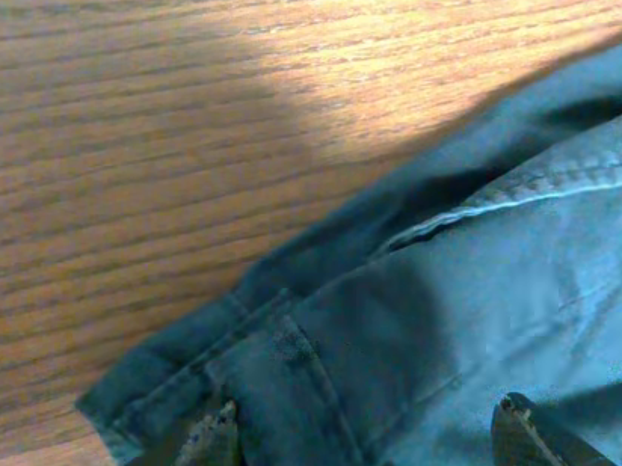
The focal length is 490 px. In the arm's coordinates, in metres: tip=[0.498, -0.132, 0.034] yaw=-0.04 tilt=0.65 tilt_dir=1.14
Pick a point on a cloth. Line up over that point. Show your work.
Cloth: at (592, 263)
Spot straight below the gripper: (346, 406)
Gap right in the image ≈ 0.073 m
Gap up in the image ≈ 0.036 m
Image right, in the arm's axes = (cos(yaw), sin(yaw)) = (cos(-0.04), sin(-0.04)) = (0.999, -0.040)
Image up, in the arm's axes = (-sin(yaw), cos(yaw)) = (0.040, 0.999)
Move = gap right * image right + gap up * image up = 0.073 * (0.999, -0.040) + 0.036 * (0.040, 0.999) = (0.074, 0.033) m
Target = tip + move = (0.498, -0.132) + (0.074, 0.033) = (0.572, -0.099) m
Distance to move = sqrt(0.074^2 + 0.033^2) = 0.081 m
Lined up before moving (within 0.02 m)? 0.081 >= 0.02, so no
